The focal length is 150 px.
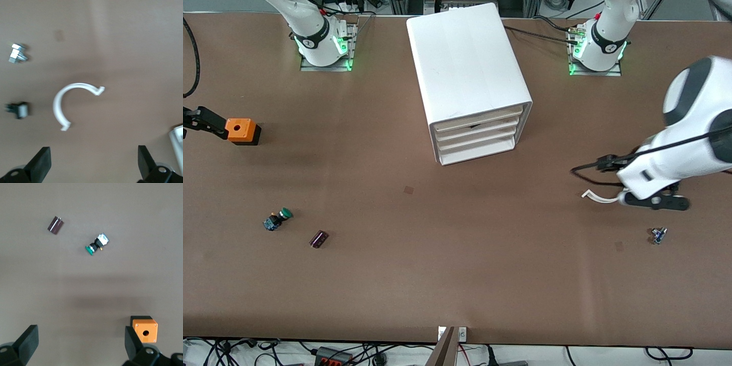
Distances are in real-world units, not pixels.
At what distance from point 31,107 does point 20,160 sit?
9.47 inches

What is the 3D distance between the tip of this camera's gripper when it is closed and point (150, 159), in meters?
0.066

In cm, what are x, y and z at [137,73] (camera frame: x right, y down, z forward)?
(13.7, -5.3, 43.3)

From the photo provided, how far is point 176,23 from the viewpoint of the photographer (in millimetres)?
378

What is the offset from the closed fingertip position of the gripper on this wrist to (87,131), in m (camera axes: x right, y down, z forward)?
(-0.019, 0.076, 0.354)

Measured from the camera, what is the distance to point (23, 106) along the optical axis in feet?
1.622

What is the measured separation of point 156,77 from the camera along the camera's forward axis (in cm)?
42.9

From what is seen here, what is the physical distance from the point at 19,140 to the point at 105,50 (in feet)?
1.464

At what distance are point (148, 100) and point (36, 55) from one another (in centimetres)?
36.9

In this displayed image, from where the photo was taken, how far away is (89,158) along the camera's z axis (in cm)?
55.4

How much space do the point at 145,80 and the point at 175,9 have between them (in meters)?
0.205

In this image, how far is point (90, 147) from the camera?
1.763ft

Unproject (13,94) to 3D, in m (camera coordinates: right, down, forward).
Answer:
(-0.253, 0.009, 0.502)

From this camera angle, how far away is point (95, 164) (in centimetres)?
56.0

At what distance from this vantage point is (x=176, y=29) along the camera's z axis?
382mm

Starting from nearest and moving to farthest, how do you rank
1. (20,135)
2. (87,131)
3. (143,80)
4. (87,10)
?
1. (87,10)
2. (143,80)
3. (87,131)
4. (20,135)

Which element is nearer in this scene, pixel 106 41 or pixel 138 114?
pixel 106 41

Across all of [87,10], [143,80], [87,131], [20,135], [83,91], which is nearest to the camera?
[87,10]

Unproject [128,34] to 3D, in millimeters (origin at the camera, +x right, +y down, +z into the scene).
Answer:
(104, -159, 401)

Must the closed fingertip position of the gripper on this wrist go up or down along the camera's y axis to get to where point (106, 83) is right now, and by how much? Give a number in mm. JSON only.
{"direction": "up", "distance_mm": 89}

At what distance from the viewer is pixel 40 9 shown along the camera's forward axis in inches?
16.11

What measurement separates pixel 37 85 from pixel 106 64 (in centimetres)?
22.7

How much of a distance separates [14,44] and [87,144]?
0.397 m

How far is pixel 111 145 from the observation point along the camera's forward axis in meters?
0.526

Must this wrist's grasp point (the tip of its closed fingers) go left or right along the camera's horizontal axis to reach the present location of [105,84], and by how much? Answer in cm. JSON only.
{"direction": "right", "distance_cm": 4.0}

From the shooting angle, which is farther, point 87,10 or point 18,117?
point 18,117

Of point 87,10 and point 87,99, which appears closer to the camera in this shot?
point 87,10
